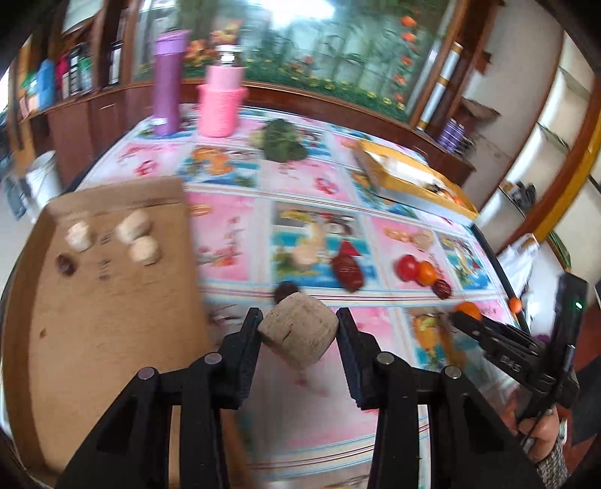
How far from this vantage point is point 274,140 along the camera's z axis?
362 mm

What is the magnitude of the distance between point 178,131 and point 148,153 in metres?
0.110

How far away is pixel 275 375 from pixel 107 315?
0.154m

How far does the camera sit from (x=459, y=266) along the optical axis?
0.331m

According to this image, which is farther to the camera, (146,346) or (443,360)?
(443,360)

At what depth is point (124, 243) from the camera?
0.632 feet

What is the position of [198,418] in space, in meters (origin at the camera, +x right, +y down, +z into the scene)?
(-0.029, 0.047, 0.048)

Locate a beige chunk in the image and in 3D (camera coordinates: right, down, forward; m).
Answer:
(299, 333), at (0.000, 0.036, 0.100)

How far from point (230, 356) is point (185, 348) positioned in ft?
0.332

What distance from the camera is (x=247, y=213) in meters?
0.273

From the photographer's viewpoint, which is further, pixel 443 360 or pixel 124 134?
pixel 124 134

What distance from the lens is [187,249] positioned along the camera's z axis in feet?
0.704

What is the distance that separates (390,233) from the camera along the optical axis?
12.88 inches

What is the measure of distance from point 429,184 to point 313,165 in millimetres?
302

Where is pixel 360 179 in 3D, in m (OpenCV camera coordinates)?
(0.116, -0.141, 0.418)

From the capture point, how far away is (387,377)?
0.222 ft

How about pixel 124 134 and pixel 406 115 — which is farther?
pixel 406 115

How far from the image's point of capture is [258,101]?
104.2 cm
